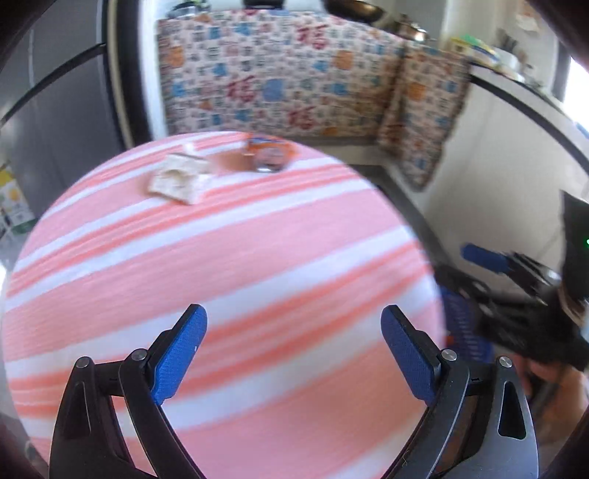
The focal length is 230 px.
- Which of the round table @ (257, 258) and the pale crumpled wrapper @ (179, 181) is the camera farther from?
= pale crumpled wrapper
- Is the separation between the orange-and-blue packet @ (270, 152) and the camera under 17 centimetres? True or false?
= False.
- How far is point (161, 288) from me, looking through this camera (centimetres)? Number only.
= 20.8
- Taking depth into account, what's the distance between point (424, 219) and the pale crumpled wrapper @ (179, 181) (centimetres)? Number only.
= 99.7
